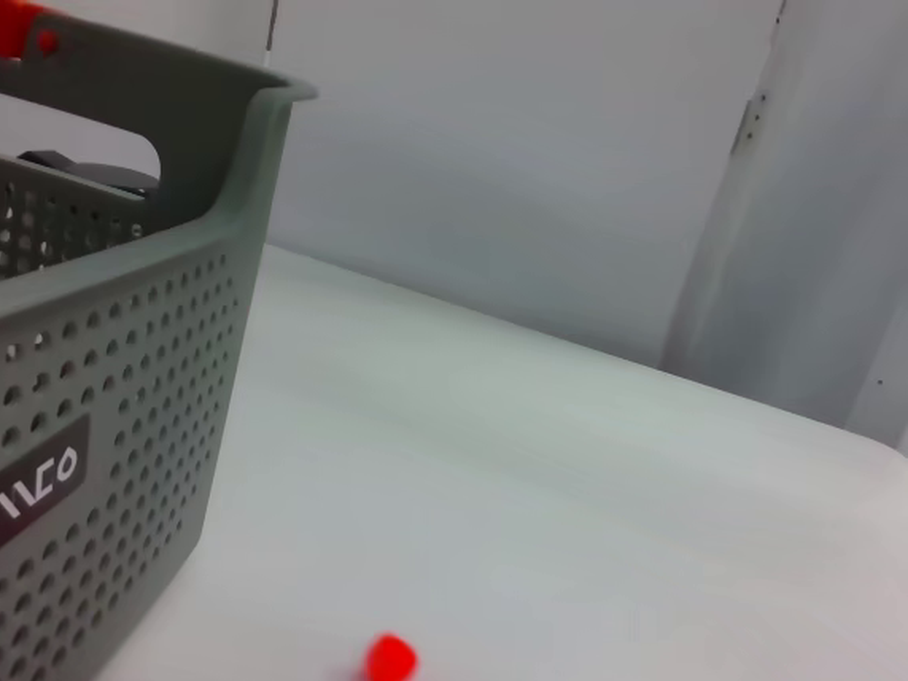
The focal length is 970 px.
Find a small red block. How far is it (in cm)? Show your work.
Position in the image: (390, 664)
Edge pixels: (372, 648), (404, 680)
Size in pixels = √((404 - 372)² + (680 - 648)²) = 45 px
Physical size ≈ 1.8 cm
Distance = focal length × physical size / size in pixels = 970 × 1.8 / 45 = 38.8 cm
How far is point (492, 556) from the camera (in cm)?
45.8
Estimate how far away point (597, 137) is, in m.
0.796
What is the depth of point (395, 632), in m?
0.387
